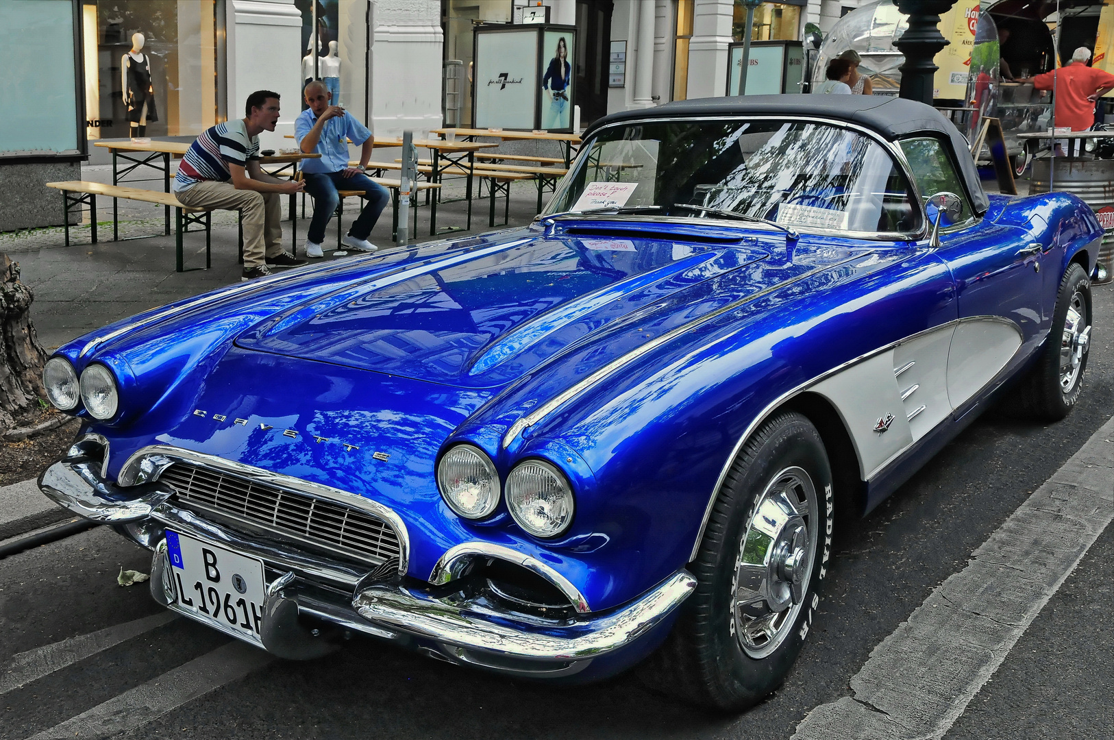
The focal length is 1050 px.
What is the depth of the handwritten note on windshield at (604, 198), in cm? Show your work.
Opposite edges: (570, 209), (638, 183)
Physical span ≈ 27.9 cm
Apparent span = √((638 − 570)² + (209 − 183)²) = 73 px
Depth = focal length × physical span / apparent span = 1050 × 27.9 / 73 = 401.3 cm
